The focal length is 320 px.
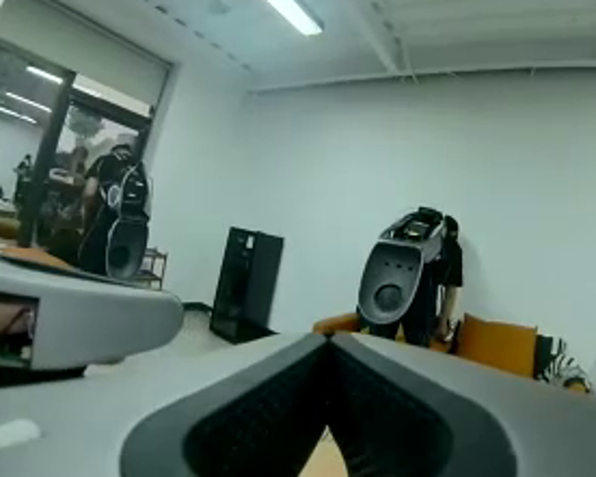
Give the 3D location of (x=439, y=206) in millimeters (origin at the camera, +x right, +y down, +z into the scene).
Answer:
(1092, -229, 2381)

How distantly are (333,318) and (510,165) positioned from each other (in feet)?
5.631

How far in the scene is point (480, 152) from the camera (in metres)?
2.201

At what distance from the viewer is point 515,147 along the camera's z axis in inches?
80.54

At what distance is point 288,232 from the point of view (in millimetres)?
3222

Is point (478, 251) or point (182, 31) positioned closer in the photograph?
point (478, 251)

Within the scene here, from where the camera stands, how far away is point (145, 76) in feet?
9.532

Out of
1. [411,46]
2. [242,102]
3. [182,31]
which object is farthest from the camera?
[242,102]

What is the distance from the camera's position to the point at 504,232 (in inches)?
82.17

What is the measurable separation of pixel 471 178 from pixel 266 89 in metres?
2.421

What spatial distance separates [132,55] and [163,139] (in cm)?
89.7

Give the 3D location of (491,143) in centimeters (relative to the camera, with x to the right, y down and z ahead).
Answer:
(146.7, -68.6, 215.3)

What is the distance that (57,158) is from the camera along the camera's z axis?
8.409ft

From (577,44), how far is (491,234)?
1.575 m

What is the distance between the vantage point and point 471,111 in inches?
88.30

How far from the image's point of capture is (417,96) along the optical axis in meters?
2.514

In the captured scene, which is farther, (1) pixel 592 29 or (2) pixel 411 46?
(2) pixel 411 46

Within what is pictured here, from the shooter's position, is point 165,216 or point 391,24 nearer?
point 391,24

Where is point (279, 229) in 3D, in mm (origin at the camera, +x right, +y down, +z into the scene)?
(-184, -83, 3281)

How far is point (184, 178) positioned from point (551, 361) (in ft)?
11.459

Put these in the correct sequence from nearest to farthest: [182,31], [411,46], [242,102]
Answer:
[411,46]
[182,31]
[242,102]

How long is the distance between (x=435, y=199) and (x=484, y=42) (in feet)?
4.382

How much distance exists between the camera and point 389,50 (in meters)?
2.266
